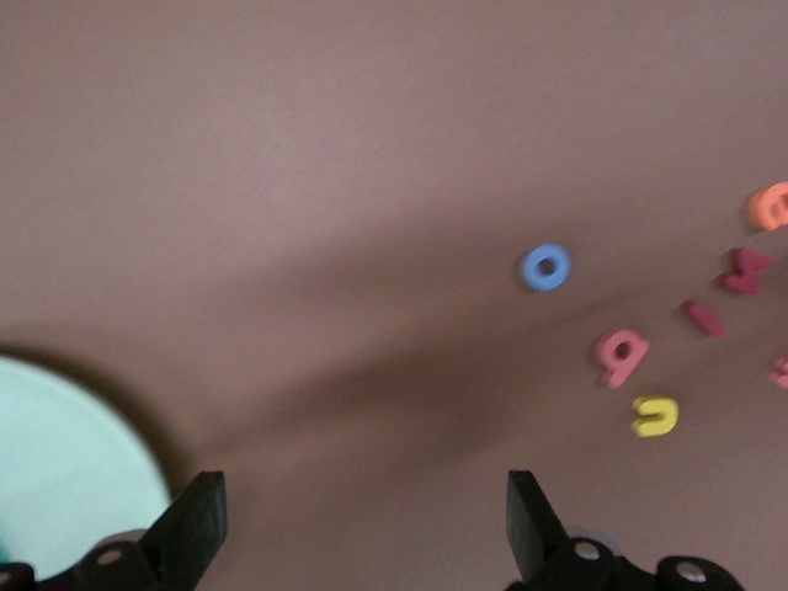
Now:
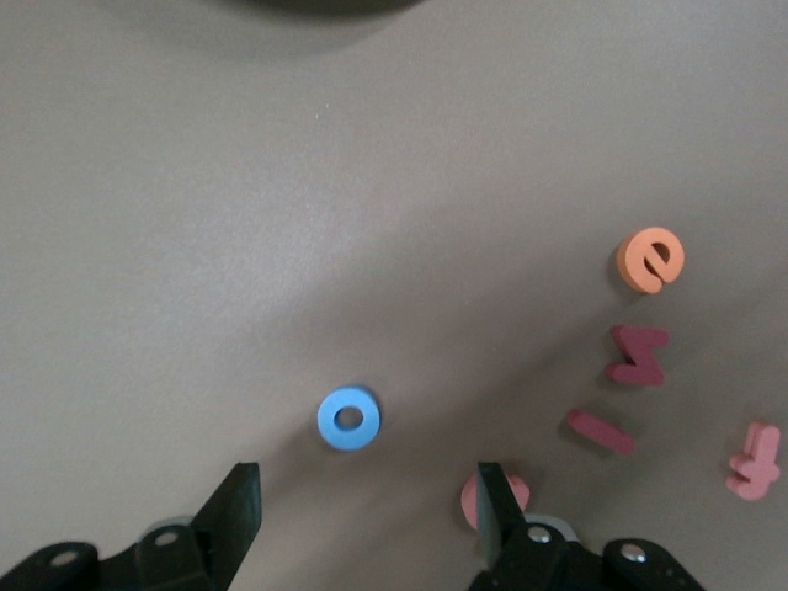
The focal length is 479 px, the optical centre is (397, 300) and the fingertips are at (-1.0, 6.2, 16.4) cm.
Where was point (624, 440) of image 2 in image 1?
[720, 326]
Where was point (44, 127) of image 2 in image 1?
out of view
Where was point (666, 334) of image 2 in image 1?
[769, 261]
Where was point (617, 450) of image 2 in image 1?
[712, 333]
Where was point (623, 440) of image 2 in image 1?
[719, 326]
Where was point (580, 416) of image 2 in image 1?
[692, 306]
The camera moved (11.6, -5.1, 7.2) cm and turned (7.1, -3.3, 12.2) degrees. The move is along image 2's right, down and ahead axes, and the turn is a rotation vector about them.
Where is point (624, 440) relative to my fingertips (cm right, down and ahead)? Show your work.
Same point in image 1: (720, 326)
Lens distortion: small
Without the rotation = (720, 326) rotated by (-7.1, 3.3, -12.2) degrees = (768, 312)
Shift in x = 768 - 624 = 144 px
Pixels from centre = 768 - 397 = 371 px
Depth = (focal length · move right - pixels from centre · move ahead) / shift = (479 · 11.6 - 371 · 7.2) / 144 = (5556.4 - 2671.2) / 144 = 2885.2 / 144 = 20.0 cm
Right of the camera = (x - centre x) · depth / focal length = (624 - 397) · 20.0 / 479 = 9.5 cm
Down from the camera = (y - centre y) · depth / focal length = (440 - 300) · 20.0 / 479 = 5.8 cm
Offset = (right, down, depth) - fingertips = (9.5, 5.8, 20.0) - (-1.0, 6.2, 16.4) = (10.5, -0.4, 3.6) cm
Would closing now pinch that exact spot? no
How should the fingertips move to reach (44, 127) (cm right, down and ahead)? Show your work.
Same point in image 1: out of view, so can't triangulate
Depth by eye ≈ 18.4 cm
Right of the camera ≈ -13.7 cm
Down from the camera ≈ -6.8 cm
Offset = (right, down, depth) - fingertips = (-13.7, -6.8, 18.4) - (-1.0, 6.2, 16.4) = (-12.7, -13.0, 2.0) cm
Would closing now pinch that exact spot? no
